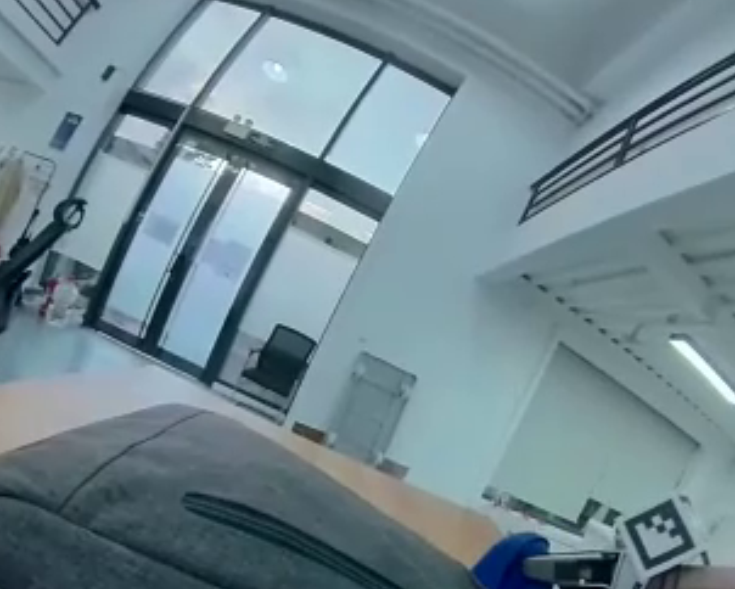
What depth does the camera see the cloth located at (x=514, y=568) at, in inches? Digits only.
12.2
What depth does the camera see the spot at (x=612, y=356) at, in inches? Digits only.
158.8
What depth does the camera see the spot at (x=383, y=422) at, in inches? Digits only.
141.1
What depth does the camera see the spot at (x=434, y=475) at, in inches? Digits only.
142.5
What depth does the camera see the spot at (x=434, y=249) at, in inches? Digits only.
160.4
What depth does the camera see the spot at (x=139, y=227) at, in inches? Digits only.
163.5
